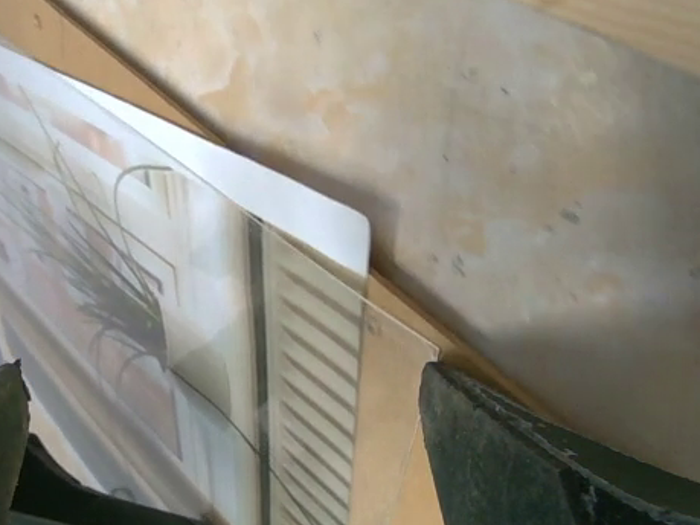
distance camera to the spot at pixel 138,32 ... 212 mm
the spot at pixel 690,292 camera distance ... 112 mm
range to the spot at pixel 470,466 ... 122 mm
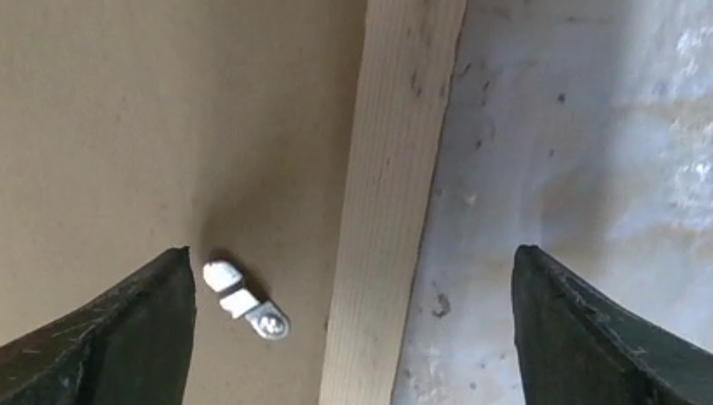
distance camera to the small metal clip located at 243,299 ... 170 mm
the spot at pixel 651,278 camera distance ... 154 mm
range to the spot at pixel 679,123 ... 137 mm
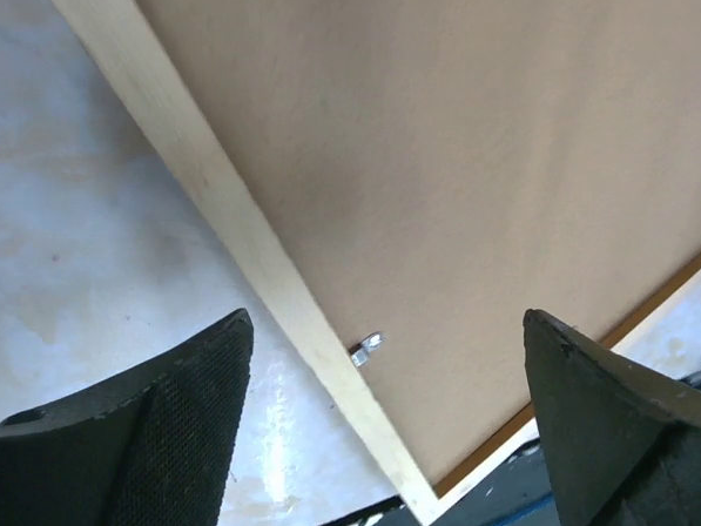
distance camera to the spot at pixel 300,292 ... 196 mm
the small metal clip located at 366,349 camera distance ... 225 mm
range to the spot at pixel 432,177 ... 202 mm
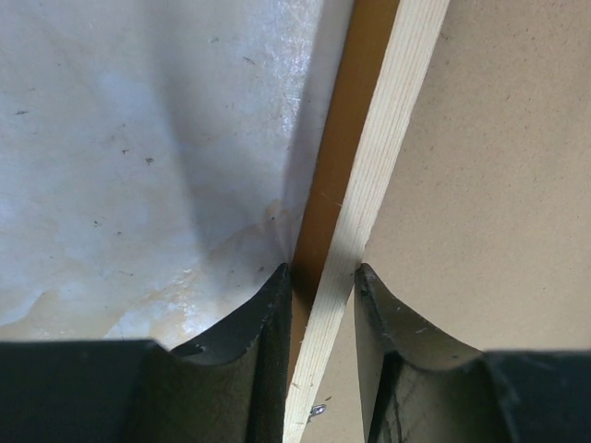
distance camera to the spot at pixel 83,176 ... 106 mm
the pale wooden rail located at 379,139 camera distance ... 116 mm
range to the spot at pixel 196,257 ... 134 mm
